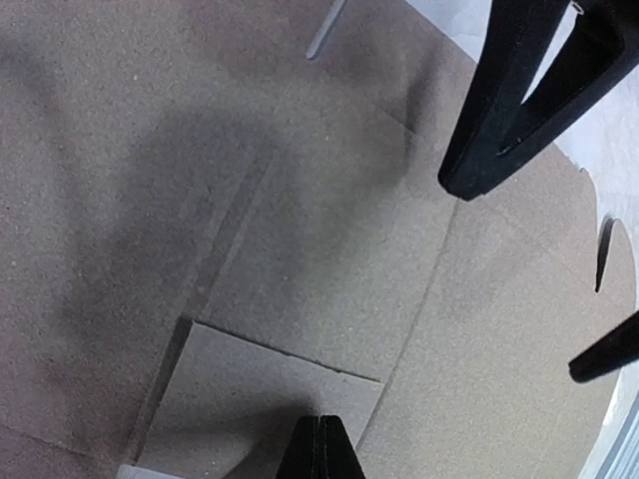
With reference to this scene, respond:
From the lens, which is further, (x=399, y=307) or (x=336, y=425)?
(x=399, y=307)

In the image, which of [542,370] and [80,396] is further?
[542,370]

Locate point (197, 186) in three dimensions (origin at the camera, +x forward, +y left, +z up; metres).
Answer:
(0.086, 0.026, 0.011)

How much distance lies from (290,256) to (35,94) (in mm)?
69

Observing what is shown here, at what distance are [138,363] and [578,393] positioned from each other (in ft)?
0.64

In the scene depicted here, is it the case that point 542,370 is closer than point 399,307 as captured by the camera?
No

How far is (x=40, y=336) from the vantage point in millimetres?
71

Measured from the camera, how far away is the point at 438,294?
0.12m

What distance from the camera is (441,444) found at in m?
0.12

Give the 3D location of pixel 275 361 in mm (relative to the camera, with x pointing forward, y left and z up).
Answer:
(95, 10, -29)

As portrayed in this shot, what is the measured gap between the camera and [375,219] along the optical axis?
106mm

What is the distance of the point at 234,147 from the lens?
89mm

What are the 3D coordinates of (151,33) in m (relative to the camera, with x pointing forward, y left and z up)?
(0.079, 0.038, 0.046)

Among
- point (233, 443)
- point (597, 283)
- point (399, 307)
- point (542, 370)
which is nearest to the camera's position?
point (233, 443)

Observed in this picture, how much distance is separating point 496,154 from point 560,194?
0.09 meters

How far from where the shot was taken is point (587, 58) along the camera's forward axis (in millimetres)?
71

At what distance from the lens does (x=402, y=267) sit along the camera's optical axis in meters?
0.11

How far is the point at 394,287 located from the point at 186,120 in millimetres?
68

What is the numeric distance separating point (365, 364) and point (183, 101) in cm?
8.0

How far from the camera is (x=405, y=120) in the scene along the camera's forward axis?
0.11 meters

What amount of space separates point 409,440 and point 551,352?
0.08 metres

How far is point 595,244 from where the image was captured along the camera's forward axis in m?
0.16

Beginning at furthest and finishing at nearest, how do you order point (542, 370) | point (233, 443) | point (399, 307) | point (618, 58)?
1. point (542, 370)
2. point (399, 307)
3. point (233, 443)
4. point (618, 58)
